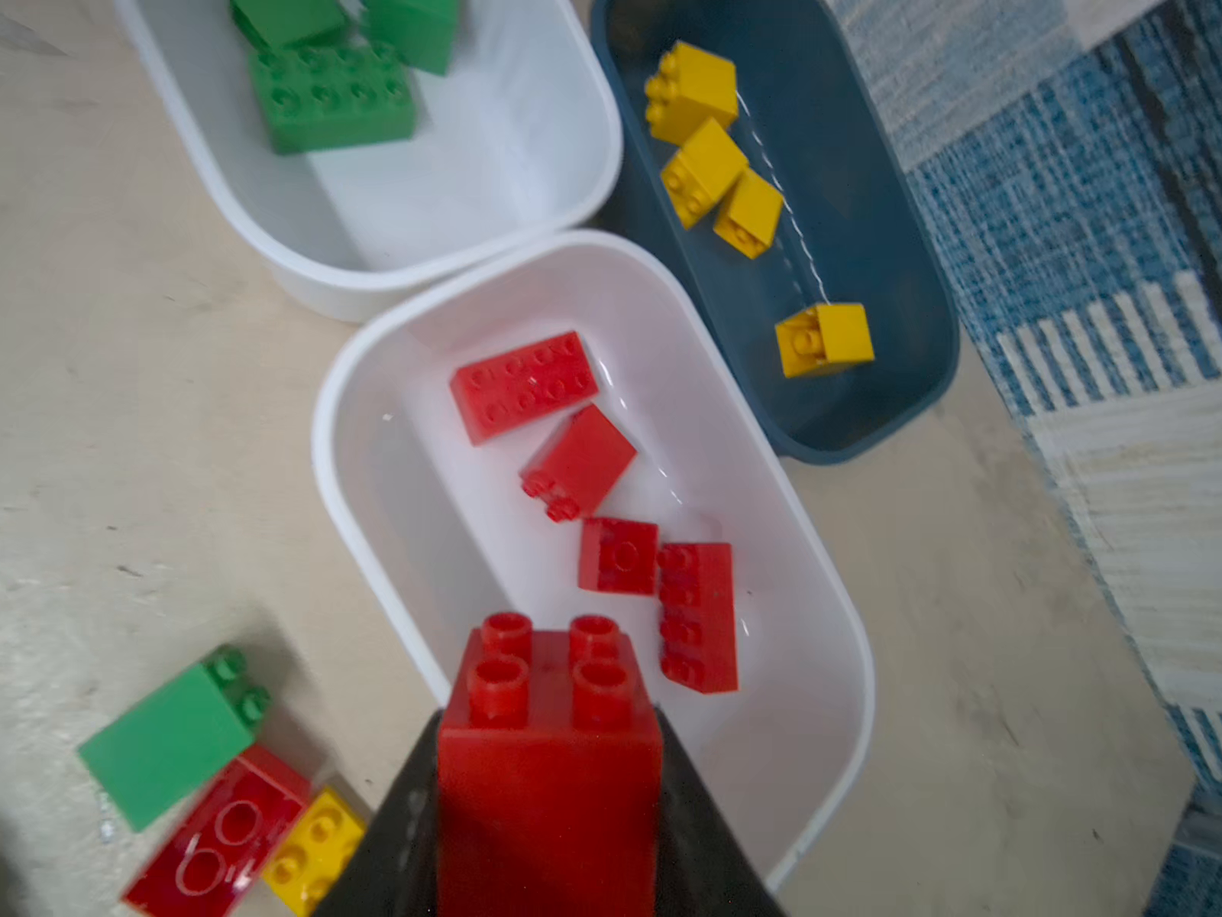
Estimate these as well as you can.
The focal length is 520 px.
### the square green brick at (174, 740), width
1) 0.033 m
2) 0.020 m
1

### For the square green brick at (174, 740) and the long red lego at (551, 733), whose distance to the camera is larger?
1) the long red lego
2) the square green brick
2

